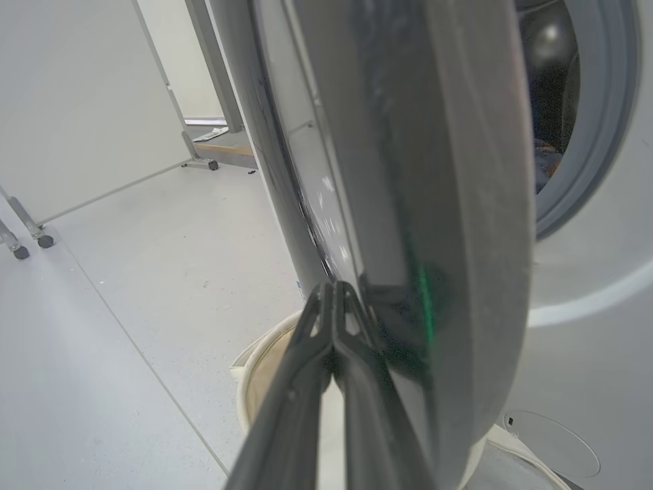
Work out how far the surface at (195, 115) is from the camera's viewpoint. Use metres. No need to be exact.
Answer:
about 2.2m
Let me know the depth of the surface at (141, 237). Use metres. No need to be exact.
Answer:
about 1.3m
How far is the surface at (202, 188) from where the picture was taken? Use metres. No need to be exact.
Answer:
about 1.6m
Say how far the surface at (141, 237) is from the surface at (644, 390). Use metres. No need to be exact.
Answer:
about 1.5m
